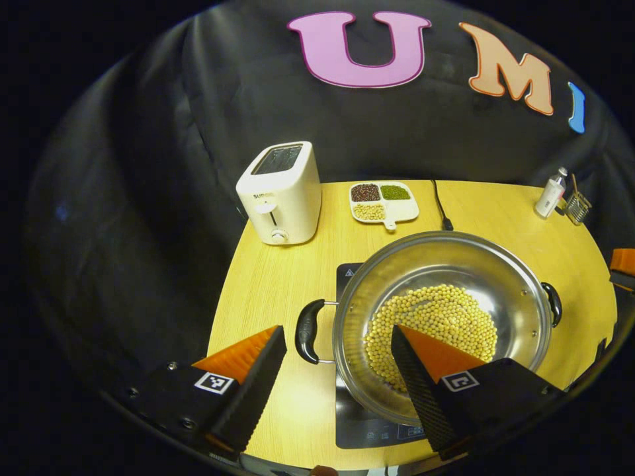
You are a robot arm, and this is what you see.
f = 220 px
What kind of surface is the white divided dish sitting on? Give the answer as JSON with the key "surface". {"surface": "light yellow wooden table"}
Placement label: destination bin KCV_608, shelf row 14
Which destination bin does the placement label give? The destination bin is KCV_608.
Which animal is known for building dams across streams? Beavers are known for building dams across streams.
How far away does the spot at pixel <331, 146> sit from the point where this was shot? The camera is 19.9 inches from the spot at pixel <331, 146>.
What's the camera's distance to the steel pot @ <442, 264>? Depth: 9.6 inches.
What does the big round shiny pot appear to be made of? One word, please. Metal
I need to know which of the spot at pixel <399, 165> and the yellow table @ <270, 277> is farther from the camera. The spot at pixel <399, 165>, I'd say.
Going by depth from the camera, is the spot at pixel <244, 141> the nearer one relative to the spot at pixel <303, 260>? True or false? false
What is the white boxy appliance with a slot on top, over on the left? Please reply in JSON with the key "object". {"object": "toaster"}
